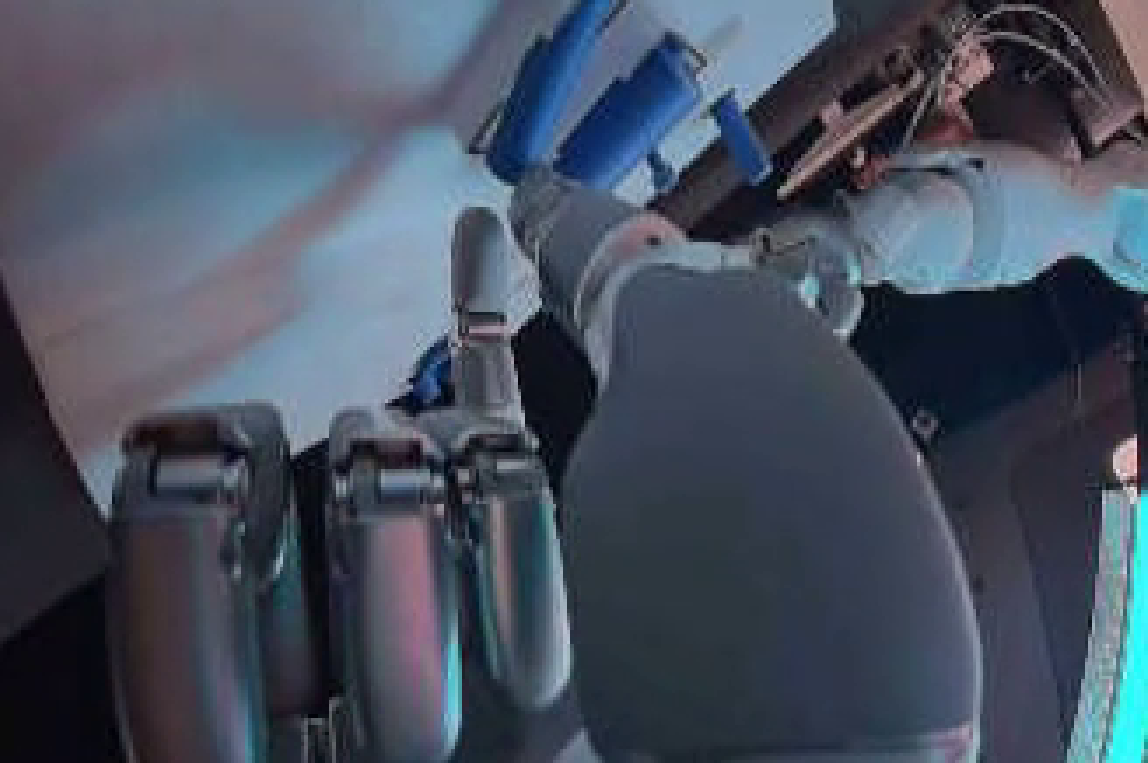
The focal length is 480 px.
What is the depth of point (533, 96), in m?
0.12
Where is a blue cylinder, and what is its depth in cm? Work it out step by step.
Pixel: (659, 92)
Edges: (607, 92), (656, 142)
Size in pixels = sqrt((656 - 607)**2 + (142 - 92)**2) = 70 px
Real size ~ 2.0 cm
Distance = focal length * real size / size in pixels = 480 * 2.0 / 70 = 13.7 cm
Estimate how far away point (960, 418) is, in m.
2.33
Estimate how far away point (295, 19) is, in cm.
7.2
